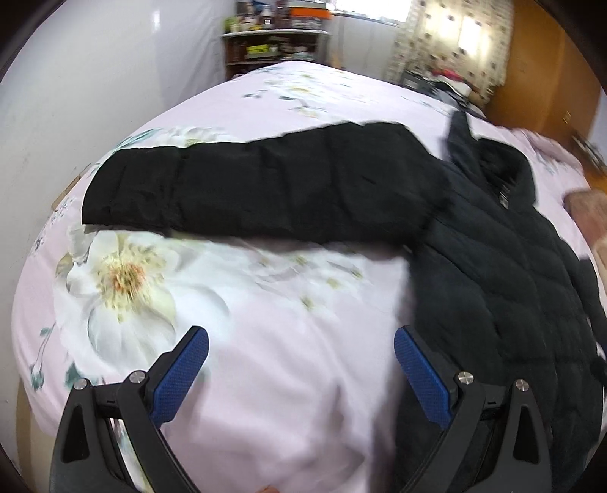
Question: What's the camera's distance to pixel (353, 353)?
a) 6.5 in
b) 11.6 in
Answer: a

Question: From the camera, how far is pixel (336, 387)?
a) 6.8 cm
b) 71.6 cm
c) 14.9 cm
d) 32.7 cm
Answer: c

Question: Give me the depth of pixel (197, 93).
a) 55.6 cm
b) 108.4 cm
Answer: b

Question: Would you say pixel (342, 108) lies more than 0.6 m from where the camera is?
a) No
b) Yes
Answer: a

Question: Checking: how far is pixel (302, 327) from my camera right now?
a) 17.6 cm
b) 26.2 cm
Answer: a

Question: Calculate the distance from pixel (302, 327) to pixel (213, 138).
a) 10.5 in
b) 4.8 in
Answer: a

